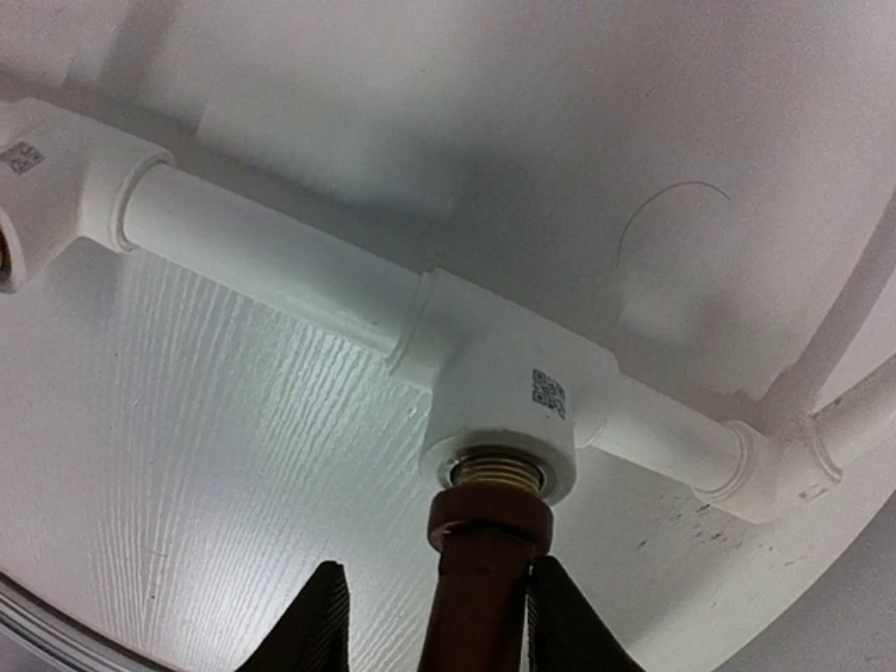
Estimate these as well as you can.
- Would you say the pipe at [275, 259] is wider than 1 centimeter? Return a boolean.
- true
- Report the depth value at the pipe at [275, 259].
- I'd say 12.1 centimeters.
